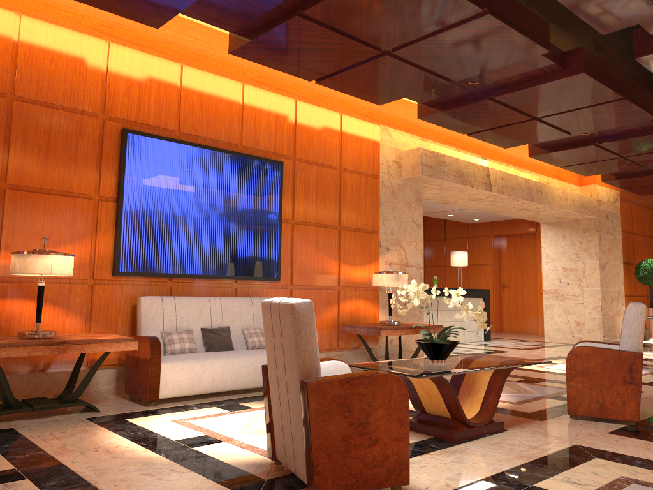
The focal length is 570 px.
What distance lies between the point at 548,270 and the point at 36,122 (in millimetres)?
11315

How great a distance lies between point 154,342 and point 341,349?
3067 millimetres

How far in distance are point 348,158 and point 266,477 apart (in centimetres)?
525

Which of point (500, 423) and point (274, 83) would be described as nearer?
point (500, 423)

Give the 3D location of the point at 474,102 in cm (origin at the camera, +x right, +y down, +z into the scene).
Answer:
(177, -143, 676)

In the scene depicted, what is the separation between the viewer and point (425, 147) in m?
9.01

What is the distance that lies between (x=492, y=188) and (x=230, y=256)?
5.19 meters

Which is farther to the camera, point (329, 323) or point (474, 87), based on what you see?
point (329, 323)

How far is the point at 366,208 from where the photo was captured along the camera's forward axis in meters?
7.92

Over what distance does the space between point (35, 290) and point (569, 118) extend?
6451mm

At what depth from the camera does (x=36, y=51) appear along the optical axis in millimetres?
5150

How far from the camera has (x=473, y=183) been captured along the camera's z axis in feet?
30.2

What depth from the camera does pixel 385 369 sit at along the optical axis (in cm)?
383

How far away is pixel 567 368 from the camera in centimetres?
467

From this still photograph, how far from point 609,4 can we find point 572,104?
2.44 metres

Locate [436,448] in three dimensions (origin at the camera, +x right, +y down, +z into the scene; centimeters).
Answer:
(72, 148, 370)

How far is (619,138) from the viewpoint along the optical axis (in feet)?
27.1

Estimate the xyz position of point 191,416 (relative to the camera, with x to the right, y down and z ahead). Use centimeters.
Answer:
(-108, 155, 452)

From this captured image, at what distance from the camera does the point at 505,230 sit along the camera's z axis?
15.5 metres

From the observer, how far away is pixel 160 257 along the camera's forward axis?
574cm

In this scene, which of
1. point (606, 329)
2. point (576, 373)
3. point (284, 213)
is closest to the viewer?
point (576, 373)

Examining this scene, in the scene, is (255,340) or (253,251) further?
(253,251)

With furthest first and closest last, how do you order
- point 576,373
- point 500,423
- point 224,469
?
point 576,373, point 500,423, point 224,469
